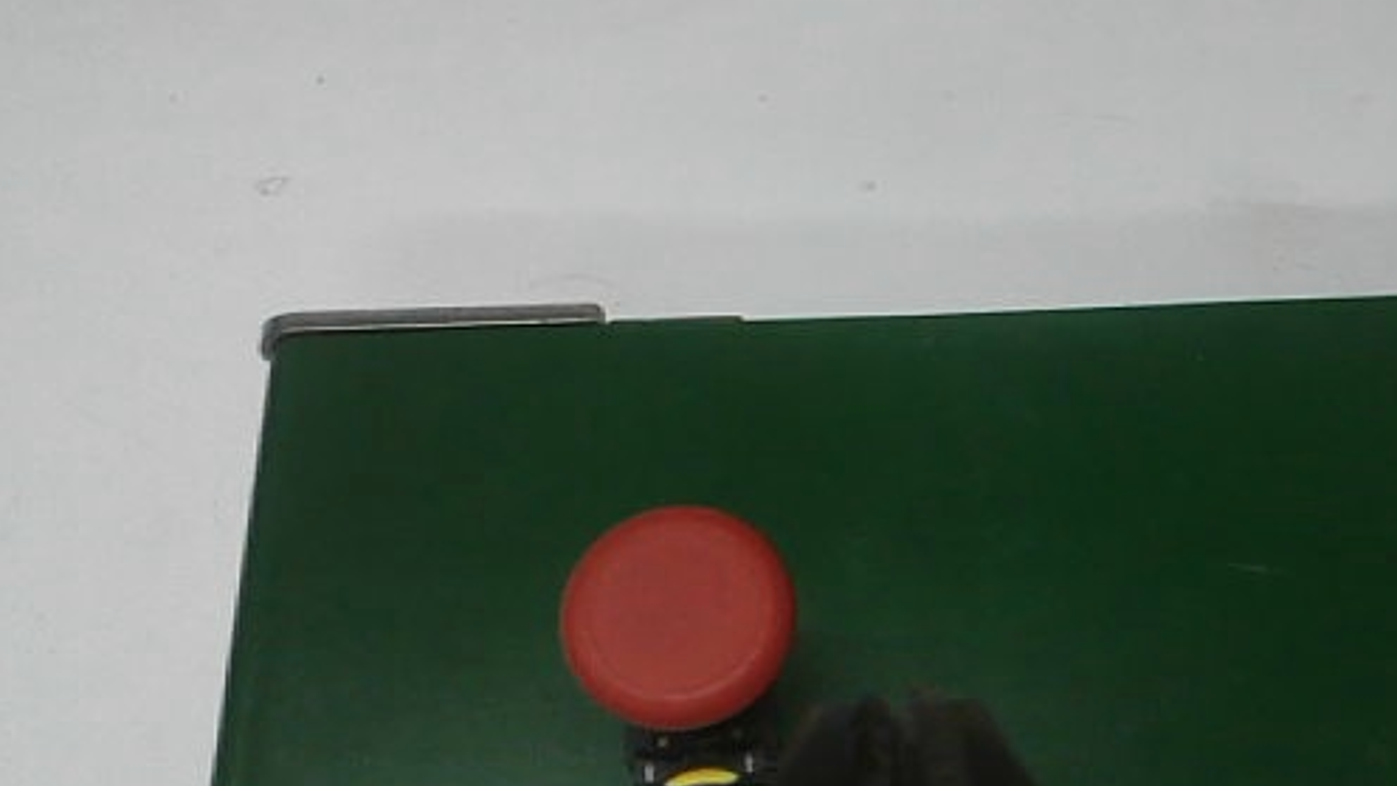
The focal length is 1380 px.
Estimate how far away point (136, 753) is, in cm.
35.2
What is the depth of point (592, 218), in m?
0.420
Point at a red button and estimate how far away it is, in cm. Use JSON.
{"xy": [680, 598], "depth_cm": 24.3}
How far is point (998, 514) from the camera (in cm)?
31.4
